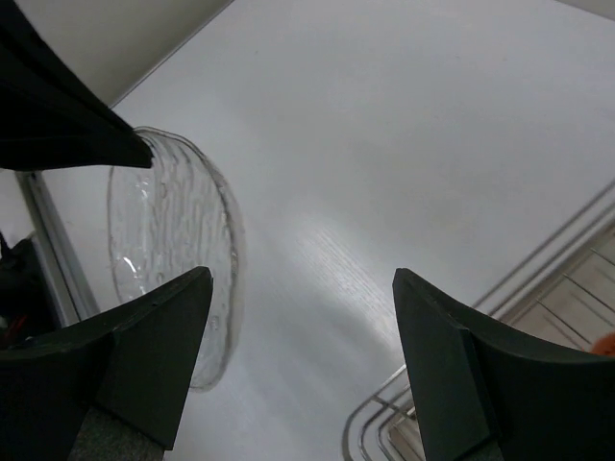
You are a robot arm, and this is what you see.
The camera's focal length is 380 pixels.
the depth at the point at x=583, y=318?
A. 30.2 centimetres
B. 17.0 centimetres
A.
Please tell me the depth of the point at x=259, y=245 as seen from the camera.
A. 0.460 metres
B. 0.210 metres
A.
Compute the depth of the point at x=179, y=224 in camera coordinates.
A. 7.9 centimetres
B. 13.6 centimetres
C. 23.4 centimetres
C.
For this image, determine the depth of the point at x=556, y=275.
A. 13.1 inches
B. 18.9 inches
A.
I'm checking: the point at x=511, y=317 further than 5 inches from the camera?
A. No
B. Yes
B.
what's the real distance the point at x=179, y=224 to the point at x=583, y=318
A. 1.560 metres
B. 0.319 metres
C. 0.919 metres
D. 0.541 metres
B.
